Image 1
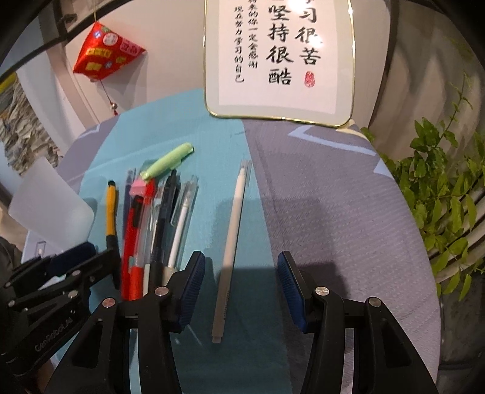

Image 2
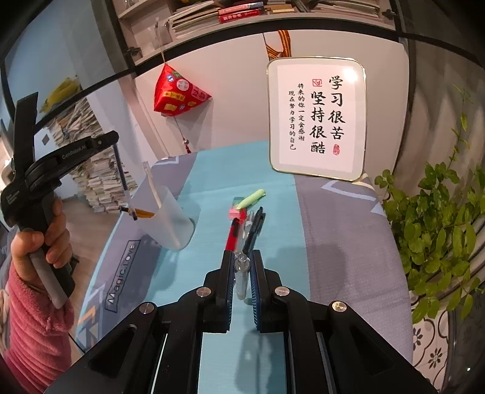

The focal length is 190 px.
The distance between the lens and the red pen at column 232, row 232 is 29.5cm.
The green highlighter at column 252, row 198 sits 33.1cm from the camera.
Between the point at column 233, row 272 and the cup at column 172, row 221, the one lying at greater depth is the cup at column 172, row 221.
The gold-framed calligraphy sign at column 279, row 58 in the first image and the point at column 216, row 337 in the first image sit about 28.0cm from each other.
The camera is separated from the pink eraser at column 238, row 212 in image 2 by 32.1cm.
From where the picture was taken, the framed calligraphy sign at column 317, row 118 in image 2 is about 30.0cm away.
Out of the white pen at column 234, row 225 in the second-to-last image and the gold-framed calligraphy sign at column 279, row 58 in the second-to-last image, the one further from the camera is the gold-framed calligraphy sign.
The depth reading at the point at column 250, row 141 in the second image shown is 70.8cm.
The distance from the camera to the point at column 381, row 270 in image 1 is 10.9cm.
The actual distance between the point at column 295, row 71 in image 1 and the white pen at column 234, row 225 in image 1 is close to 19.2cm.
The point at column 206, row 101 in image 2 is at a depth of 59.9cm.
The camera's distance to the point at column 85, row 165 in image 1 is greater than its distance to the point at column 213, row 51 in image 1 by 5.5cm.
